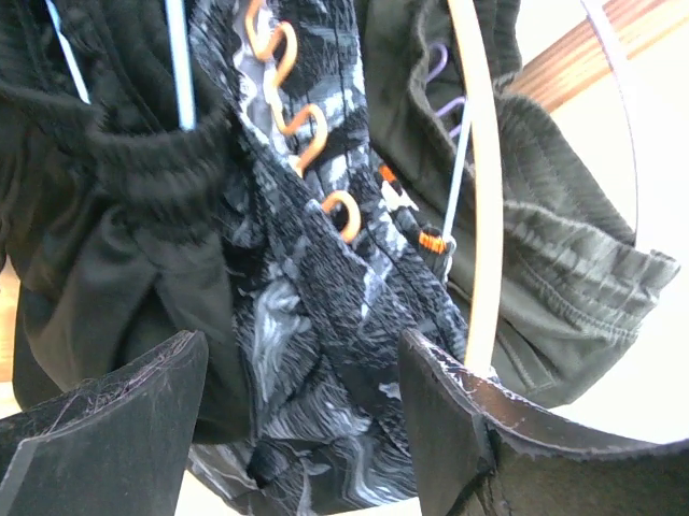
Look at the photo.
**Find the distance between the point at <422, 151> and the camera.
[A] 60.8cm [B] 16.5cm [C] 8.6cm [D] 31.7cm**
D

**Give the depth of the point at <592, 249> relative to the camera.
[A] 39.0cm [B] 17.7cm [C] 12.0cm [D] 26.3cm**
D

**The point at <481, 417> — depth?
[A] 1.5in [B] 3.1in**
B

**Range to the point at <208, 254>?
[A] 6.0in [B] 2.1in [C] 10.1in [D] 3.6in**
A

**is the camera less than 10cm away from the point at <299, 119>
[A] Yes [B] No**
B

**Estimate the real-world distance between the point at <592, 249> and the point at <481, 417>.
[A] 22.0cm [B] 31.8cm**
A

